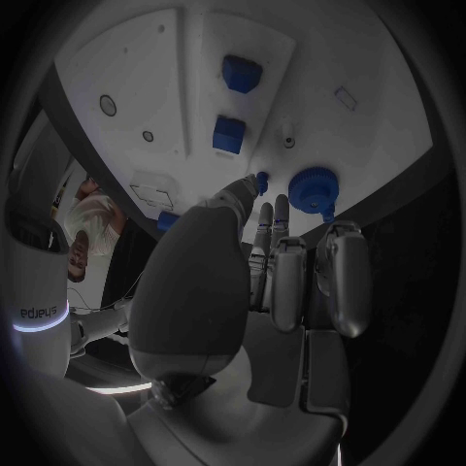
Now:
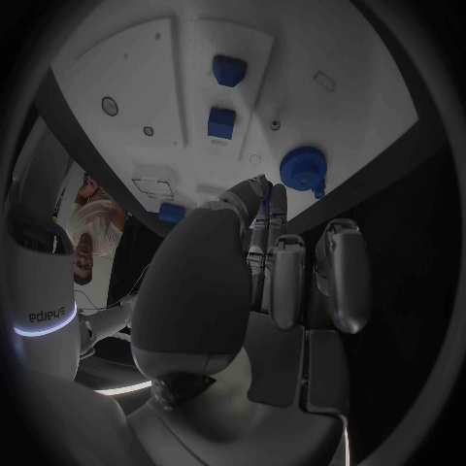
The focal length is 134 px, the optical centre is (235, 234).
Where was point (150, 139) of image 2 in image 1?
[150, 145]
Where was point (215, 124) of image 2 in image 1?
[221, 135]
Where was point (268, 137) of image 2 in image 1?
[279, 154]
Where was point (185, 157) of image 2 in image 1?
[187, 168]
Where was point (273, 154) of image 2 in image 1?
[283, 174]
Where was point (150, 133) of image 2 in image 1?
[150, 138]
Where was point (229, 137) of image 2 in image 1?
[236, 151]
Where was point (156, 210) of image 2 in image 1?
[155, 217]
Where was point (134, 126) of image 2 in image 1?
[133, 129]
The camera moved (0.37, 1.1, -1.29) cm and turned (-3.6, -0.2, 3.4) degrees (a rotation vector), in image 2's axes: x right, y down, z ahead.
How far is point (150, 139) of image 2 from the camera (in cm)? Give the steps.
Match in image 1: (150, 145)
Lens distortion: too large to triangulate
Estimated depth ≈ 12.1 cm
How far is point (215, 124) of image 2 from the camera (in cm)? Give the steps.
Match in image 1: (221, 135)
Lens distortion: too large to triangulate
Estimated depth ≈ 9.2 cm
